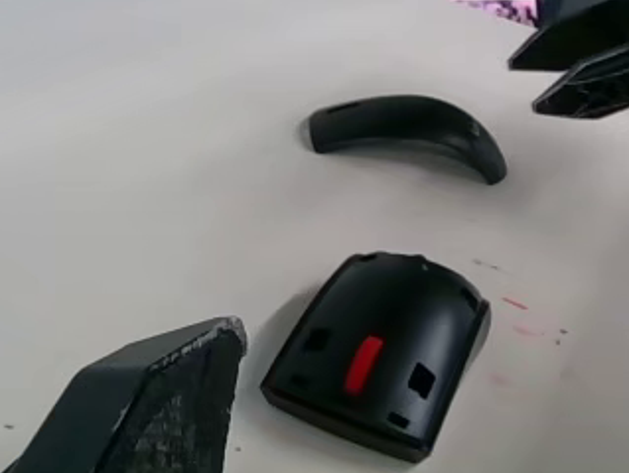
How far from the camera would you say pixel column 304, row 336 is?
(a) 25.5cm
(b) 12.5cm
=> (a) 25.5cm
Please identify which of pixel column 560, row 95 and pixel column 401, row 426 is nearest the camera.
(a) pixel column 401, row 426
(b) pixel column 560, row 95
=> (a) pixel column 401, row 426
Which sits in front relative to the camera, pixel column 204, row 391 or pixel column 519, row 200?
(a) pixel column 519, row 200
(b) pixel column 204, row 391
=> (b) pixel column 204, row 391
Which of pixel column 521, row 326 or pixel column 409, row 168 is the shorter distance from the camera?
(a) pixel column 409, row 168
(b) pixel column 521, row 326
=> (b) pixel column 521, row 326
